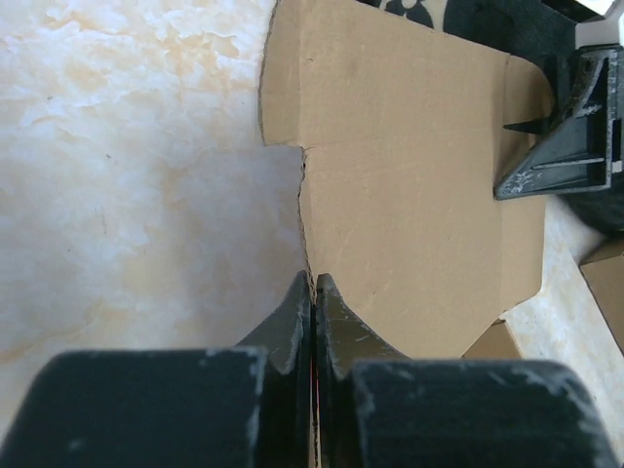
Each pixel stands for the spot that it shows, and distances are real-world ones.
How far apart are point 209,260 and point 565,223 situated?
59.1 centimetres

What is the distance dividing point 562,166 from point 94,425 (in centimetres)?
34.5

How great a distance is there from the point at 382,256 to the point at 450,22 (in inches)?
14.34

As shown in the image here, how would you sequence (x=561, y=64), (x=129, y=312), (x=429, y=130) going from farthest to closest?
(x=561, y=64)
(x=129, y=312)
(x=429, y=130)

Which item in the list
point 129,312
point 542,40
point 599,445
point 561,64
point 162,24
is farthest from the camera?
point 542,40

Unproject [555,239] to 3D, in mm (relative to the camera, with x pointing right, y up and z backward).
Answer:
(373, -7, -591)

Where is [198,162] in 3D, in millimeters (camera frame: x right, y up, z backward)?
(-102, 62, -326)

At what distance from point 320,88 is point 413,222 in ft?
0.34

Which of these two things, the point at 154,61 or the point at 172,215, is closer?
the point at 172,215

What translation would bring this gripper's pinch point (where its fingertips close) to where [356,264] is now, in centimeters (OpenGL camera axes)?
(1.9, 0.4, -4.1)

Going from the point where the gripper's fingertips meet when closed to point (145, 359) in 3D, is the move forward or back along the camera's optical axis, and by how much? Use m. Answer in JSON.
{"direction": "back", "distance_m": 0.116}

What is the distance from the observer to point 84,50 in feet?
1.00

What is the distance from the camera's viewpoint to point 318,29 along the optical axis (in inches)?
6.24

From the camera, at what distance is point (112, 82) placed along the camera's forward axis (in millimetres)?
310

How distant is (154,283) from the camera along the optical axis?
279mm

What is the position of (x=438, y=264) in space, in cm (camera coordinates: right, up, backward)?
(8.1, -2.0, -25.3)

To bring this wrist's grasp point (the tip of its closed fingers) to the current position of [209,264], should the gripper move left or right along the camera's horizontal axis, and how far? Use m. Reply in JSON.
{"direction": "left", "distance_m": 0.087}

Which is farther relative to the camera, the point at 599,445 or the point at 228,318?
the point at 228,318

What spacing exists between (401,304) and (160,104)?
26.0cm

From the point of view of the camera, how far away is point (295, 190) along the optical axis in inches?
14.51

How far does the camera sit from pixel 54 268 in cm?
25.0

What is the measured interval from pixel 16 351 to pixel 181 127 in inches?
7.99

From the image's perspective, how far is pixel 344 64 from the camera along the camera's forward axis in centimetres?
17.2

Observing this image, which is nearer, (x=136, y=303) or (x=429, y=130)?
(x=429, y=130)

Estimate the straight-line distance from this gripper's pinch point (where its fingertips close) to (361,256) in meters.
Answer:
0.05

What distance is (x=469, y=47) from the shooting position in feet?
0.83

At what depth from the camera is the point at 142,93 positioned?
320 mm
